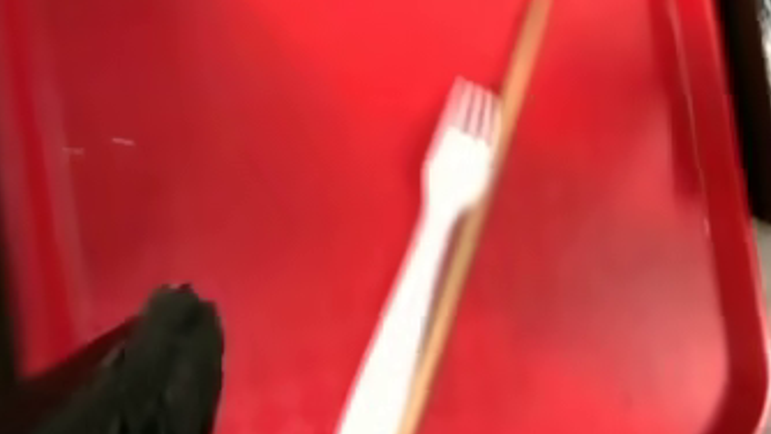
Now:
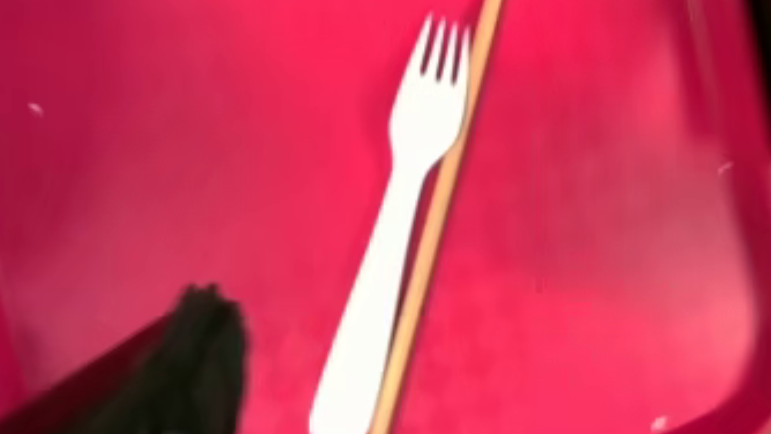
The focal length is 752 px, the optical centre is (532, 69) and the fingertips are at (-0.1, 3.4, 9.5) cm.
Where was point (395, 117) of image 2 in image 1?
[430, 166]
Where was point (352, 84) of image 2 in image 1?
[390, 135]
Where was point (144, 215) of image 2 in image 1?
[206, 243]
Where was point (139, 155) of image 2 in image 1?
[207, 189]
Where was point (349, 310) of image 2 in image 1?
[380, 338]
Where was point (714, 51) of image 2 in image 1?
[702, 123]
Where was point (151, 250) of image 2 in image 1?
[210, 275]
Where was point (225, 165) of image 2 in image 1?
[279, 201]
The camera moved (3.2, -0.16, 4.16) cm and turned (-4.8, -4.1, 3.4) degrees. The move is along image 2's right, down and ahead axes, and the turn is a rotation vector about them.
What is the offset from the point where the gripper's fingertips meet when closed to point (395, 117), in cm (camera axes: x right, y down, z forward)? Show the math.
Match in image 1: (430, 166)
Lens distortion: small
Without the rotation = (430, 166) rotated by (4.8, 4.1, -3.4) degrees = (489, 106)
Parallax in x = 489 - 395 = 94 px
Pixels from centre = 489 - 532 = -43 px
Depth = (focal length * move right - pixels from centre * move ahead) / parallax = (752 * 3.2 - (-43) * 4.16) / 94 = (2406.4 - (-178.88)) / 94 = 2585.28 / 94 = 27.5 cm
Right of the camera = (x - centre x) * depth / focal length = (395 - 532) * 27.5 / 752 = -5.0 cm
Down from the camera = (y - centre y) * depth / focal length = (117 - 69) * 27.5 / 752 = 1.8 cm
Offset = (right, down, depth) - fingertips = (-5.0, 1.8, 27.5) - (-0.1, 3.4, 9.5) = (-4.9, -1.6, 18.0) cm
Is that point where the fingertips would close? no
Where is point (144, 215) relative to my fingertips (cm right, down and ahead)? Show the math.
Match in image 1: (206, 243)
Lens distortion: small
Without the rotation = (206, 243) rotated by (4.8, 4.1, -3.4) degrees = (281, 191)
Parallax in x = 281 - 144 = 137 px
Pixels from centre = 281 - 532 = -251 px
Depth = (focal length * move right - pixels from centre * move ahead) / parallax = (752 * 3.2 - (-251) * 4.16) / 137 = (2406.4 - (-1044.16)) / 137 = 3450.56 / 137 = 25.2 cm
Right of the camera = (x - centre x) * depth / focal length = (144 - 532) * 25.2 / 752 = -13.0 cm
Down from the camera = (y - centre y) * depth / focal length = (215 - 69) * 25.2 / 752 = 4.9 cm
Offset = (right, down, depth) - fingertips = (-13.0, 4.9, 25.2) - (-0.1, 3.4, 9.5) = (-12.9, 1.5, 15.7) cm
Is that point where the fingertips would close? no
